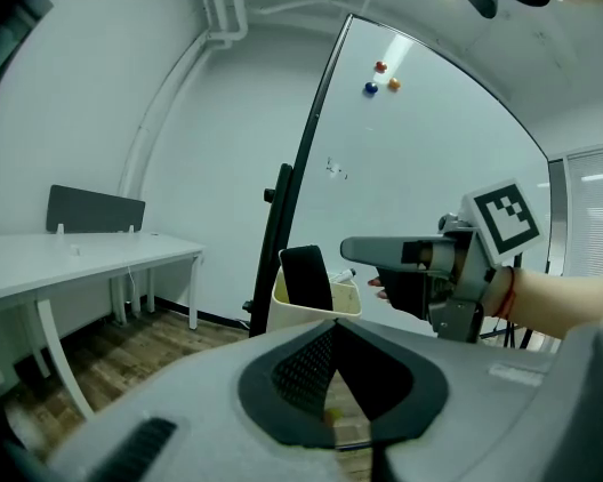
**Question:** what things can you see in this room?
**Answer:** whiteboard, magnets, white table, cream bin, eraser, marker, hand-held gripper, someone's arm

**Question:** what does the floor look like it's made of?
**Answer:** wood or wood-look planks

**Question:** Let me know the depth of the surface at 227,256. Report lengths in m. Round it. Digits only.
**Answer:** 1.4

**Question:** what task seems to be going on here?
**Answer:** someone seems to be using hand-held grippers around a bin of whiteboard supplies, maybe to tidy up or wipe the board.

